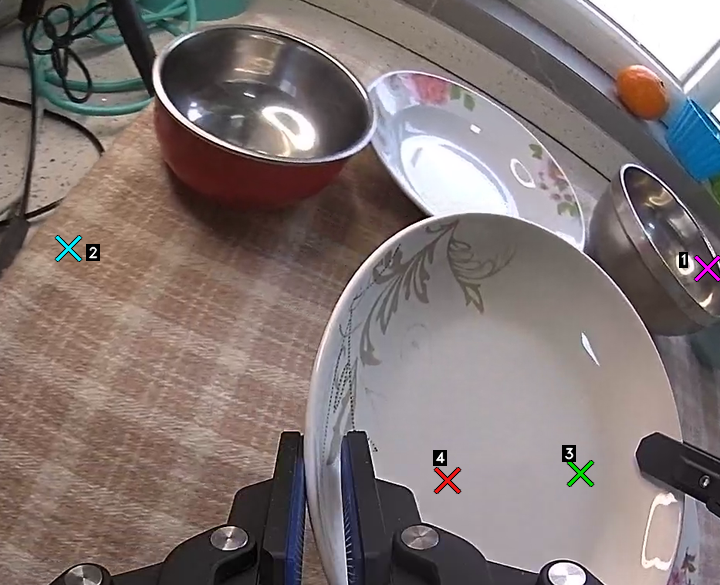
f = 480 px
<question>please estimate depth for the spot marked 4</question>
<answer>0.146 m</answer>
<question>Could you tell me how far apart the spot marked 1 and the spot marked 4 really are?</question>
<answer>0.356 m</answer>
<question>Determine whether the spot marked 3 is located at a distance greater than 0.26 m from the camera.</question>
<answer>no</answer>
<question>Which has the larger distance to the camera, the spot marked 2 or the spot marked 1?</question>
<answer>the spot marked 1</answer>
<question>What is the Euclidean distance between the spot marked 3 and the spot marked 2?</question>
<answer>0.244 m</answer>
